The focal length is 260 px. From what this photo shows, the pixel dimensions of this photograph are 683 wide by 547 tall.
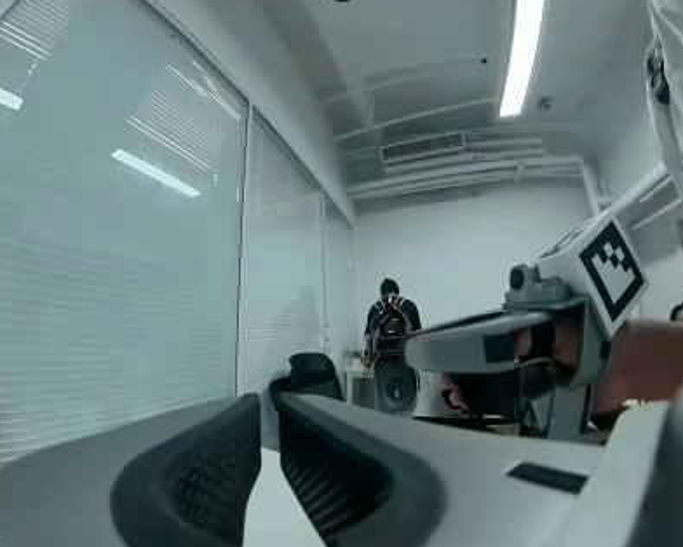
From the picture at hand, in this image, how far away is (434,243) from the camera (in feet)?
10.24

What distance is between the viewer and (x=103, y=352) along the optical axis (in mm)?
439

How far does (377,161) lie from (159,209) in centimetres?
294.1

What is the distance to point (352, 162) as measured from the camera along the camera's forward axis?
10.434 ft

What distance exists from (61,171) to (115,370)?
50.7cm

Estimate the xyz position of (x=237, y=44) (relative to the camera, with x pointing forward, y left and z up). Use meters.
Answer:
(1.080, 0.479, 1.271)

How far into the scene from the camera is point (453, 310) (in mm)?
2919

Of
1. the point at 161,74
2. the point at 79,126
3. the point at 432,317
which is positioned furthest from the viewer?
the point at 432,317

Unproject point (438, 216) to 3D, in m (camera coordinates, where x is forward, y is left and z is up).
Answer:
(3.174, -1.166, 0.661)

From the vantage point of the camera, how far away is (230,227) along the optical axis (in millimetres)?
974

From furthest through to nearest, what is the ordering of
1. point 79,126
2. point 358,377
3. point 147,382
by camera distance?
point 358,377, point 147,382, point 79,126

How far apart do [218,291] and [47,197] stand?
0.63 metres

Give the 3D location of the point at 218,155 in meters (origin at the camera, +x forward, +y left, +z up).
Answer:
(0.918, 0.473, 0.485)

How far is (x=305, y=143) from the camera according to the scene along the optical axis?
1.89 m

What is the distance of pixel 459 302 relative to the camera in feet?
9.61

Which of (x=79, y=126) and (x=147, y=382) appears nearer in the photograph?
(x=79, y=126)

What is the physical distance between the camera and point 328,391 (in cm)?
139.5

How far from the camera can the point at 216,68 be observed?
910mm

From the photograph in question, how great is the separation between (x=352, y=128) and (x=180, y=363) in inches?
115.84

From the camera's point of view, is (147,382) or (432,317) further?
(432,317)

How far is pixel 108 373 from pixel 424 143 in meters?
2.99

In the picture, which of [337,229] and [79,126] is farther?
[337,229]

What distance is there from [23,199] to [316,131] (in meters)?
2.25
